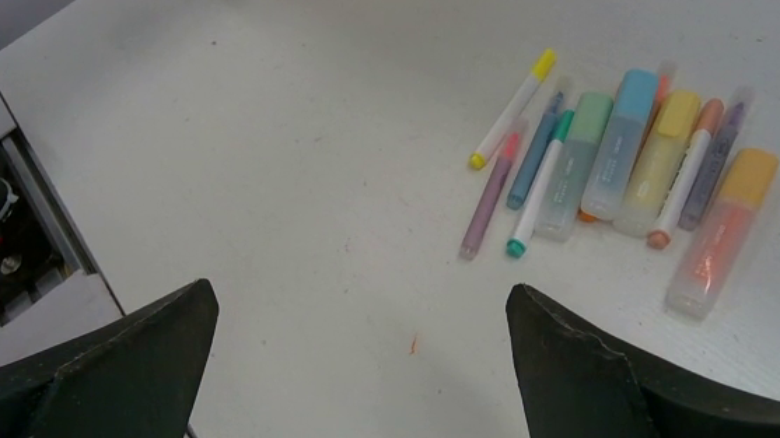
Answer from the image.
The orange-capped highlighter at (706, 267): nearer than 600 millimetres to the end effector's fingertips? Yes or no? yes
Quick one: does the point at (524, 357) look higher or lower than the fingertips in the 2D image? lower
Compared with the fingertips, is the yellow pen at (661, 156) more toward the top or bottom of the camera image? top
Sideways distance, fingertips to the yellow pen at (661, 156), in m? right: 0.187 metres
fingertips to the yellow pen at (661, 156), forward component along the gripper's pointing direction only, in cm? 18.6 centimetres
